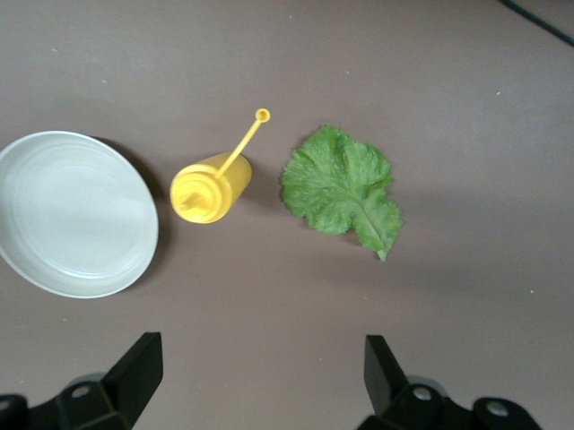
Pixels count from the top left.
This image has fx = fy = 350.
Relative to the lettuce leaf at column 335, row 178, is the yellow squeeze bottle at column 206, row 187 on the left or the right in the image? left
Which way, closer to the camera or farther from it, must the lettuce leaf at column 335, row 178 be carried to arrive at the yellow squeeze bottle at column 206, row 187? closer
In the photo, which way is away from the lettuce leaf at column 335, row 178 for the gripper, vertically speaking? down
